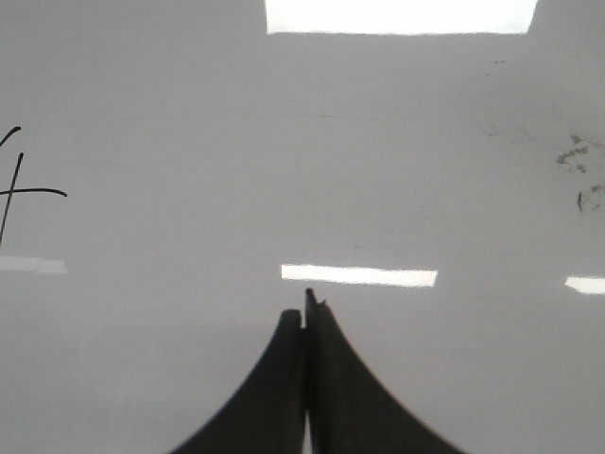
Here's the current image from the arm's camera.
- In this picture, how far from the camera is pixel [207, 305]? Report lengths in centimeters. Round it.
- 33 cm
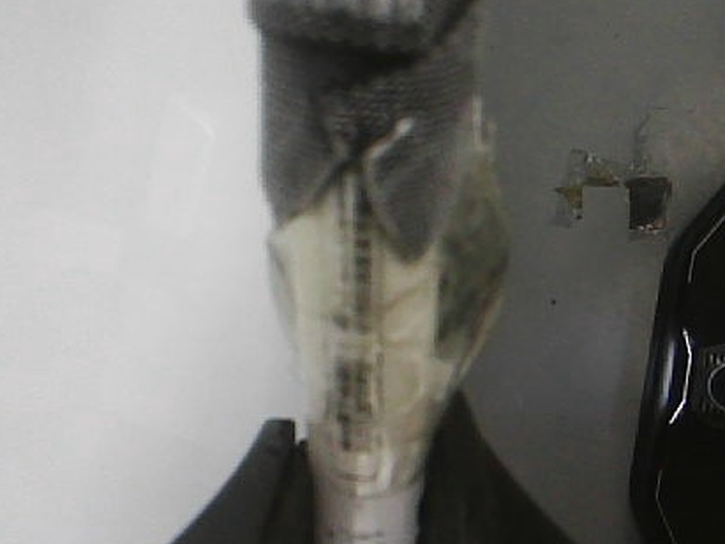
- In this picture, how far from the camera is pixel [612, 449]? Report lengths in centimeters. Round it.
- 105 cm
